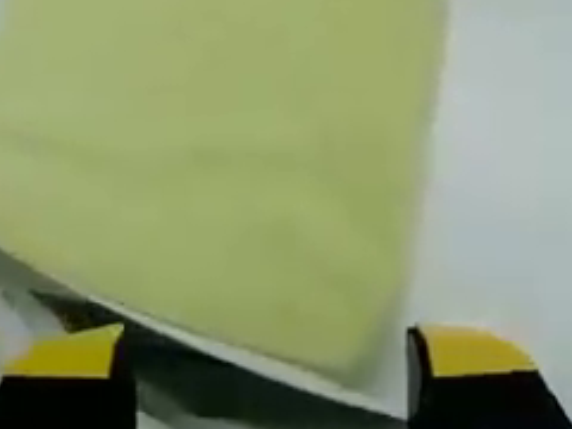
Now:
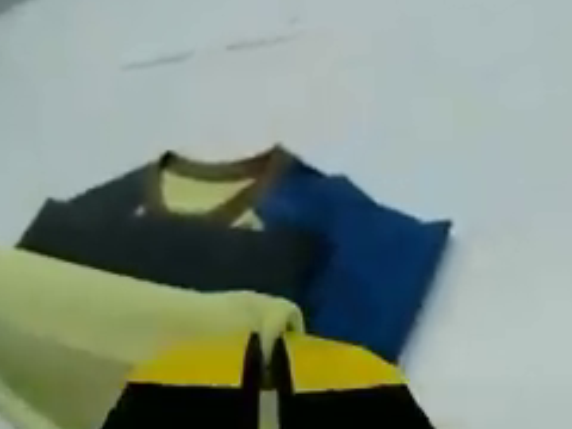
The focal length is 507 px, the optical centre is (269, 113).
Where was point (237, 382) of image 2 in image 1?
on the gripper
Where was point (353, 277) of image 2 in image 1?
out of view
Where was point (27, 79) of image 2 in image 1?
out of view
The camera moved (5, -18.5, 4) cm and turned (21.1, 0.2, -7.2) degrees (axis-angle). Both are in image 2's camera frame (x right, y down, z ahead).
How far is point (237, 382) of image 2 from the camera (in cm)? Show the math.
Match in image 1: it moves with the camera, so can't triangulate
Depth by eye ≈ 8.5 cm
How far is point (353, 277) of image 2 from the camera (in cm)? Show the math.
Match in image 1: out of view, so can't triangulate
Depth by eye ≈ 25.1 cm
